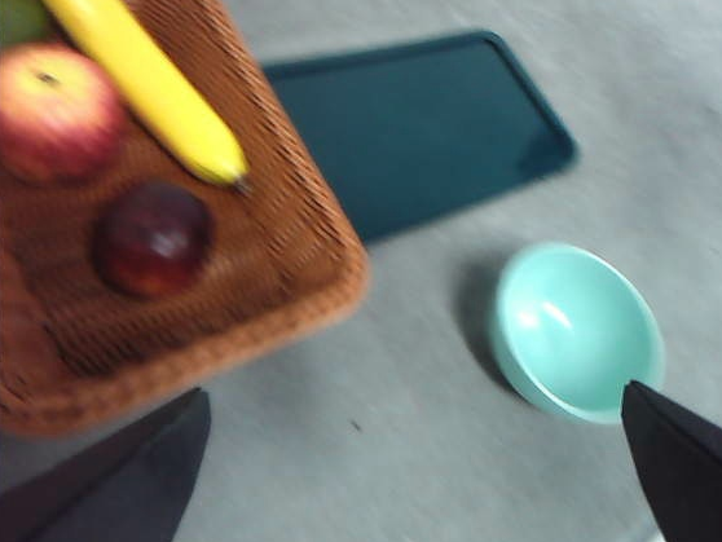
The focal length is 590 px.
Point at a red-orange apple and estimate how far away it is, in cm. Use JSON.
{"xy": [51, 109], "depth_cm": 30.0}
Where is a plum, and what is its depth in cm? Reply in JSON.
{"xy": [154, 239], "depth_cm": 29.8}
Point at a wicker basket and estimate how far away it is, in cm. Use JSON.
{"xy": [299, 225], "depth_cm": 36.3}
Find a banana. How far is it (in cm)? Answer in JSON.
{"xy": [131, 57], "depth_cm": 35.4}
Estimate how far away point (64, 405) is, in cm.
25.6
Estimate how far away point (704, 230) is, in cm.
57.0
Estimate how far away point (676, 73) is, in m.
0.680
